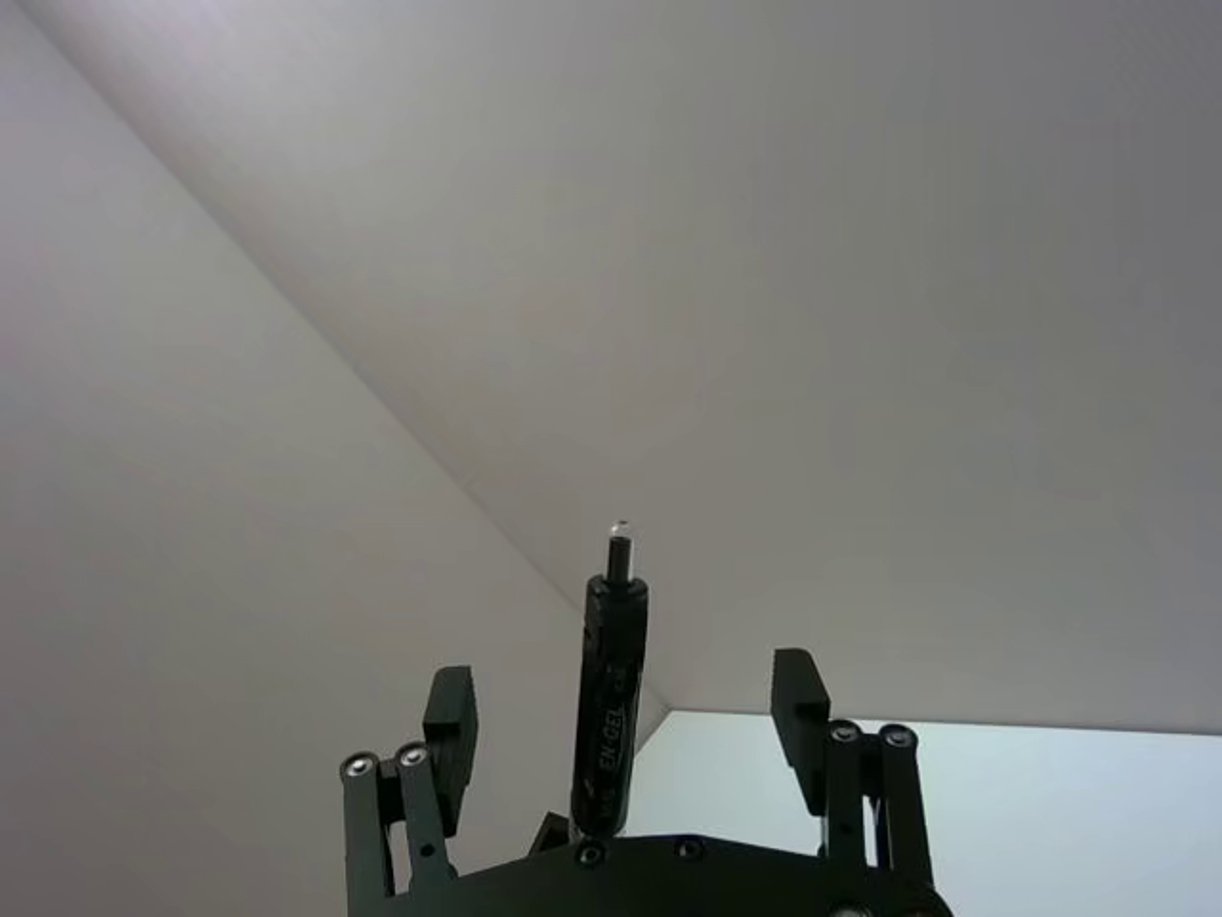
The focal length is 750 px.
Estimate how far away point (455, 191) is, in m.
0.503
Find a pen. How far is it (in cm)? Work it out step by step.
Location: (611, 690)
Edges: (581, 683), (640, 688)
Size in the image = √((640 − 581)² + (688 − 683)²) = 59 px
Physical size ≈ 1.2 cm
Depth = focal length × physical size ÷ size in the image = 750 × 1.2 ÷ 59 = 15.3 cm
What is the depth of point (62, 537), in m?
0.660
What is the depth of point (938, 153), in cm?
29.0
